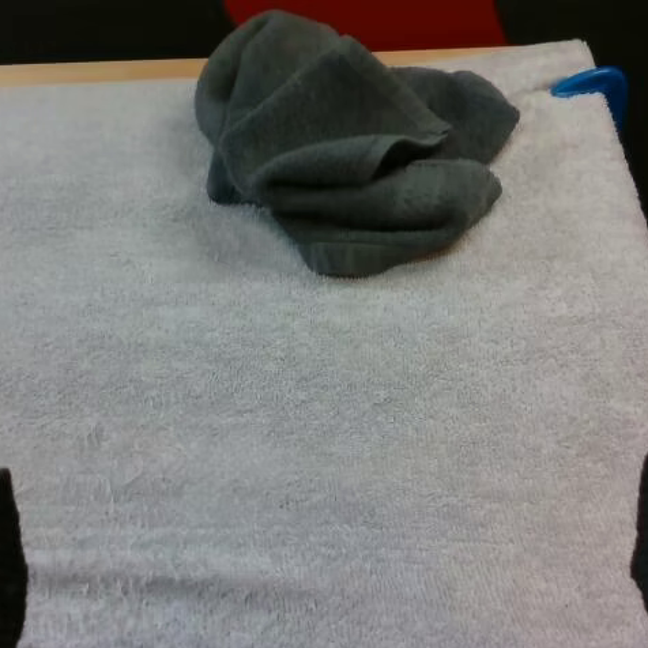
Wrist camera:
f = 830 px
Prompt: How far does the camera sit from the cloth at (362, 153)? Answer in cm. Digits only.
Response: 47.3

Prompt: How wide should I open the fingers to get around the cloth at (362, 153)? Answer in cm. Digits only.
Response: 13.9

